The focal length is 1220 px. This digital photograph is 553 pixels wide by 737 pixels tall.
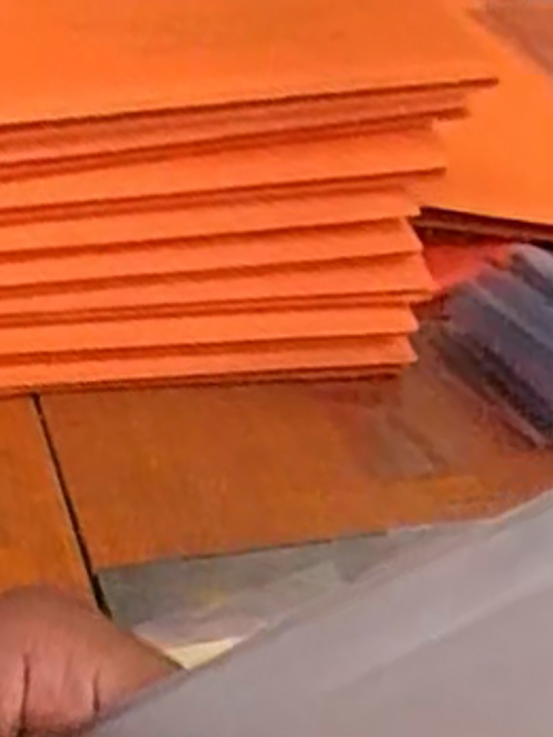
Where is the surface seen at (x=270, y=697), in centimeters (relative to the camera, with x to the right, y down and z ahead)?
(-0.1, 6.7, 24.4)

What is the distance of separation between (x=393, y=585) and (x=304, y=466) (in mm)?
395

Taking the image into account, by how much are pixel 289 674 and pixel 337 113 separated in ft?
1.175

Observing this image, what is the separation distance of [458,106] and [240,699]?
40.1cm

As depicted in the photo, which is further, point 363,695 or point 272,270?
point 272,270

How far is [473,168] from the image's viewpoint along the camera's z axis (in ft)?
2.329

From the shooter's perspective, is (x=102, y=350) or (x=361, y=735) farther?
(x=102, y=350)

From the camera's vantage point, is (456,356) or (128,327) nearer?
(128,327)

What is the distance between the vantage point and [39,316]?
56.0cm

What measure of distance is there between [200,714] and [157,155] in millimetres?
329

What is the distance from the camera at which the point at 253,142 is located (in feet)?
1.785

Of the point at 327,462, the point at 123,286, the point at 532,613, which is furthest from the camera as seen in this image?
the point at 327,462

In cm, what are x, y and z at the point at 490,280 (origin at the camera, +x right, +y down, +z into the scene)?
(11.6, -4.7, 68.8)

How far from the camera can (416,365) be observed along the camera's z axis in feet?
2.108

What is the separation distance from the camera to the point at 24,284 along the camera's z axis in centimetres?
55.0

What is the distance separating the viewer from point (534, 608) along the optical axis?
0.225m

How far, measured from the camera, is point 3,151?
50.7 cm

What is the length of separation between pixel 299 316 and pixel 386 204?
0.066 m

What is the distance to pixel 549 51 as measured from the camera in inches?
36.23

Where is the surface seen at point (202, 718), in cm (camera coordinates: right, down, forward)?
(-1.5, 7.3, 24.9)

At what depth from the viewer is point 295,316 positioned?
602mm

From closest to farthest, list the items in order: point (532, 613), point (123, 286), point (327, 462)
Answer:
point (532, 613)
point (123, 286)
point (327, 462)
